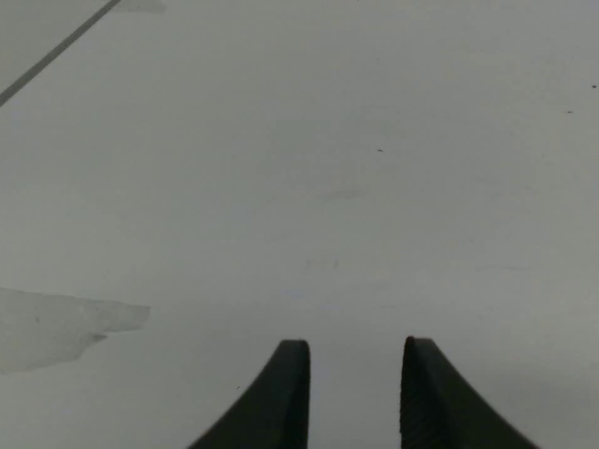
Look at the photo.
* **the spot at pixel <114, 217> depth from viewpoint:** 12.5 in
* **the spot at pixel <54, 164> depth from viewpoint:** 13.9 in
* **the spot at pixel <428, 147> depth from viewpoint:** 14.2 in
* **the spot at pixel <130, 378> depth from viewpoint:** 9.6 in
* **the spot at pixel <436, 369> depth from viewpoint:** 3.9 in
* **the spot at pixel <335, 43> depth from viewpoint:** 18.4 in
